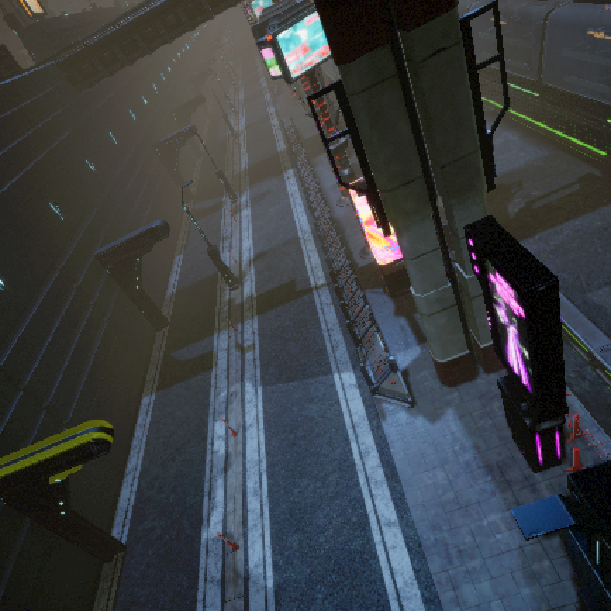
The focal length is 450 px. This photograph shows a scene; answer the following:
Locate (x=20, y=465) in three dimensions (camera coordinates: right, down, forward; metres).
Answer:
(-6.87, 3.88, 10.53)

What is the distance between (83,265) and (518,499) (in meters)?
18.8

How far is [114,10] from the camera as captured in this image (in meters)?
45.0

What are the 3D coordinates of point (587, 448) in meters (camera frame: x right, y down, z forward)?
(6.70, 3.42, 10.44)

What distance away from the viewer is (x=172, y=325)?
23.3 metres

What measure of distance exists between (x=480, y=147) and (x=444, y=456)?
758cm

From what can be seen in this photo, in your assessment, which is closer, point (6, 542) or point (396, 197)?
point (396, 197)

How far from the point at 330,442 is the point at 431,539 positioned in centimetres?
423

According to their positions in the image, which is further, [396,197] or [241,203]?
[241,203]

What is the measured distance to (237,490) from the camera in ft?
44.4

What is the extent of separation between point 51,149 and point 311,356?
1563 cm

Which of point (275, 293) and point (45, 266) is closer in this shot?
point (45, 266)

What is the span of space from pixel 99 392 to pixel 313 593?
37.0ft

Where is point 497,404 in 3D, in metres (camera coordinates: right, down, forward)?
(5.33, 2.79, 12.29)

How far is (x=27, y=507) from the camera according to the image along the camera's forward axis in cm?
1137

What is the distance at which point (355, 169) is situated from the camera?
29.0 m

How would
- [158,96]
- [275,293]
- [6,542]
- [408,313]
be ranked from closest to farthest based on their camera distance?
[6,542] < [408,313] < [275,293] < [158,96]

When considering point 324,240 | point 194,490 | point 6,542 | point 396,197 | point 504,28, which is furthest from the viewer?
point 504,28

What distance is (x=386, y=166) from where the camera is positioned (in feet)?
31.0

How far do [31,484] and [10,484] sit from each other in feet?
1.61

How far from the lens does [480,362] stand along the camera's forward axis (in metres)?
13.4

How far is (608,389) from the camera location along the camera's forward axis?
12459 millimetres

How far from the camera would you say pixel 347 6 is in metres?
7.89
